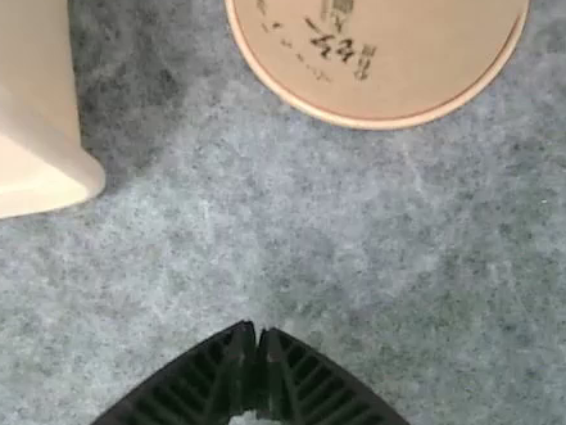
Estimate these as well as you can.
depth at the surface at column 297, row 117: 17.1 cm
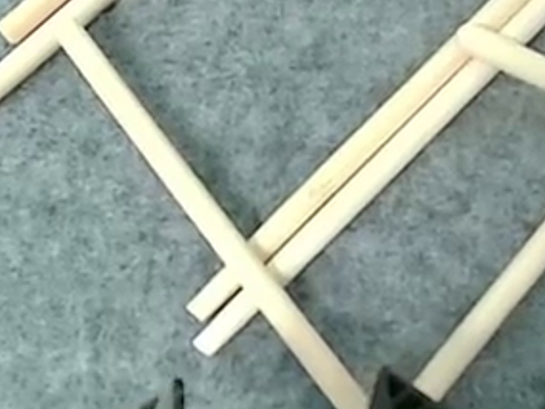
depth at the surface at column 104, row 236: 17.3 cm
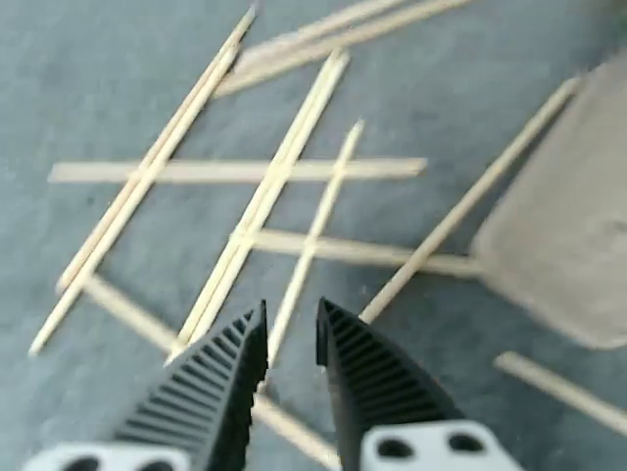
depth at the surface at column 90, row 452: 7.0 cm
